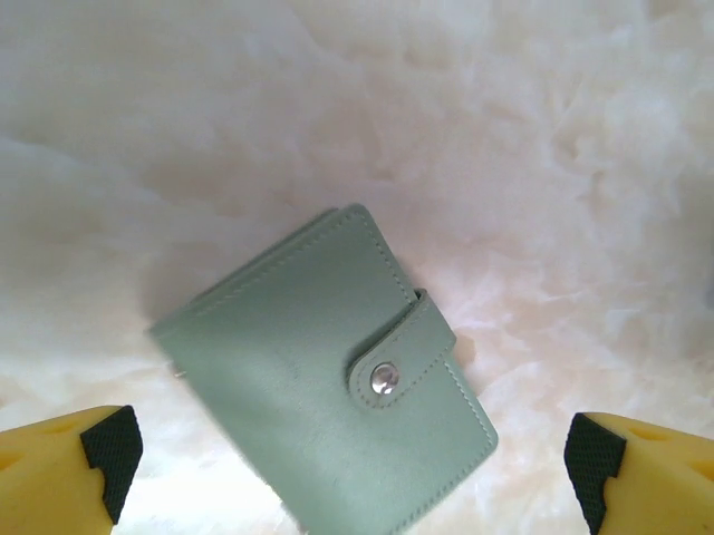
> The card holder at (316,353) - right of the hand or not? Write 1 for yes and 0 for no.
0
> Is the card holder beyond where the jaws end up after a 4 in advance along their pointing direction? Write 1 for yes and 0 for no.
0
